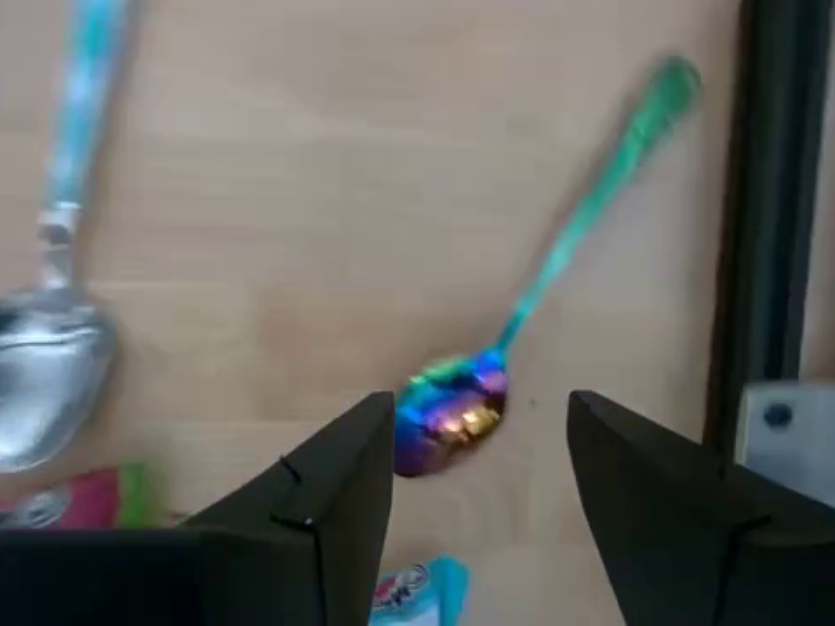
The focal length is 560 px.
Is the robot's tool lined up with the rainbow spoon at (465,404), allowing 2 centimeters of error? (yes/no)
No
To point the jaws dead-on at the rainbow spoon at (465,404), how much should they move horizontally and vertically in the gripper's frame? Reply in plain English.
In the end effector's frame, pointing the fingers straight at the rainbow spoon at (465,404) calls for a shift of 0.3 centimeters right and 4.3 centimeters down.
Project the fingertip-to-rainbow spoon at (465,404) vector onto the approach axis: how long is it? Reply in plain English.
The gripper's remaining advance to be level with the rainbow spoon at (465,404) is 7.9 centimeters.
